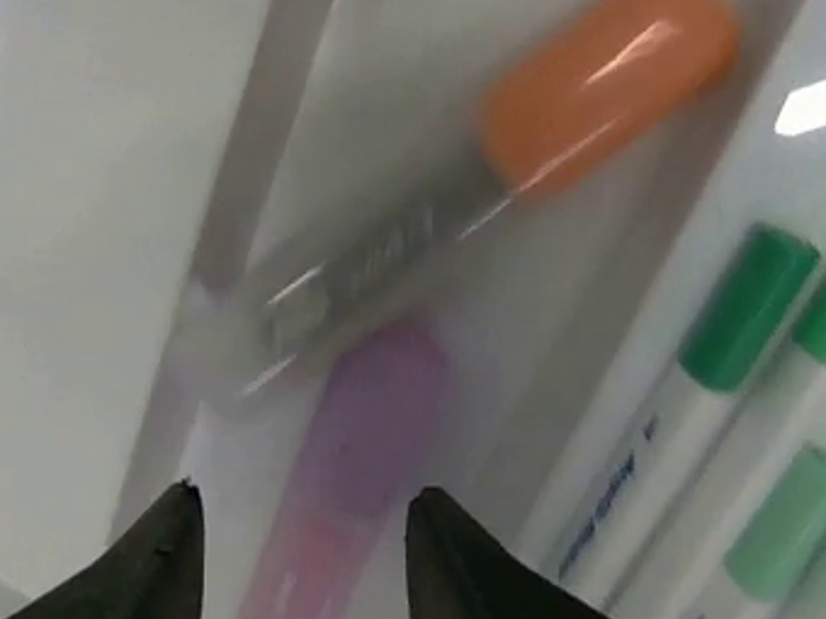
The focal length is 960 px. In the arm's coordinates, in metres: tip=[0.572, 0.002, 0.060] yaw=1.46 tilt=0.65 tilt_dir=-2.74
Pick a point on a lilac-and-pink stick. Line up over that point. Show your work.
Lilac-and-pink stick: pixel (353, 501)
Where the gripper would land: (412, 379)
Error right in the image ≈ -0.014 m
Error up in the image ≈ -0.032 m
Image right, in the arm's axes = (cos(yaw), sin(yaw)) = (cos(1.46), sin(1.46)) = (0.111, 0.994)
Image up, in the arm's axes = (-sin(yaw), cos(yaw)) = (-0.994, 0.111)
Move = error right × image right + error up × image up = -0.014 × (0.111, 0.994) + (-0.032) × (-0.994, 0.111) = (0.030, -0.017) m
Goal = tip + move = (0.572, 0.002) + (0.030, -0.017) = (0.602, -0.015) m
Length of the move = √(0.030² + (-0.017)²) = 0.034 m
Already lined up (within 0.02 m)? 0.034 ≥ 0.02, so no
